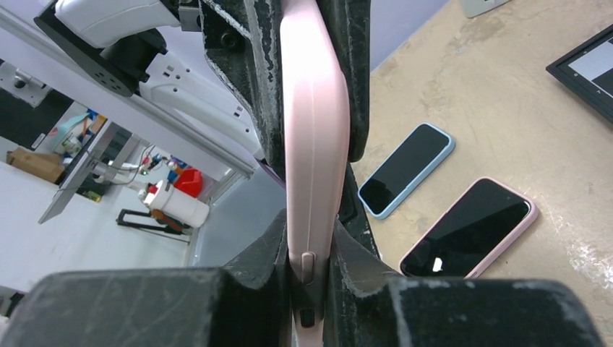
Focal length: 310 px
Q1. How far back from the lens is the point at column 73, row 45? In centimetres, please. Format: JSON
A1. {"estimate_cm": 34.7}

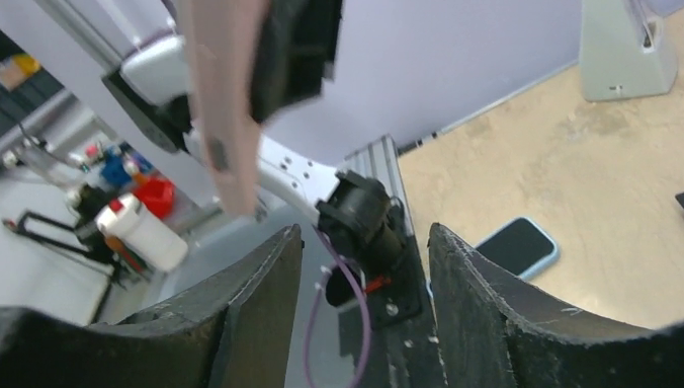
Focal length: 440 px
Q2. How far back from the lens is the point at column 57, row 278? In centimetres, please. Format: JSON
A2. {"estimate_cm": 279.6}

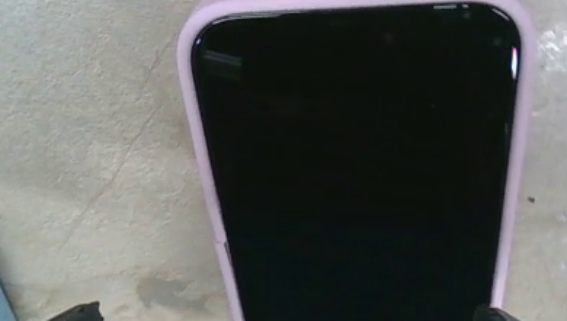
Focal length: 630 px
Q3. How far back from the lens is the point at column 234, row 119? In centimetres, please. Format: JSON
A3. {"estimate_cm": 14.3}

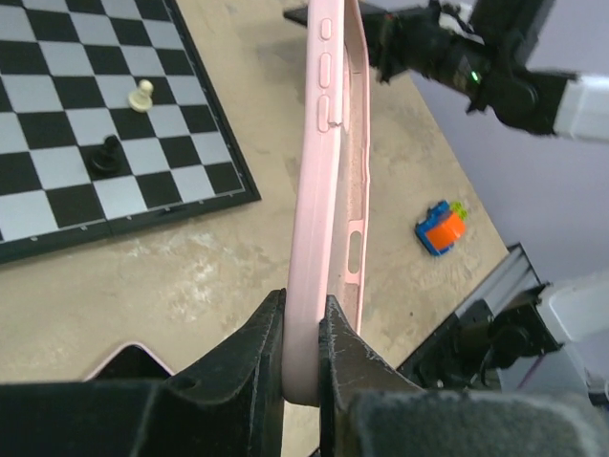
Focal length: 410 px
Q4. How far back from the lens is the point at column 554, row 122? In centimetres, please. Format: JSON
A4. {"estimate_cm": 37.9}

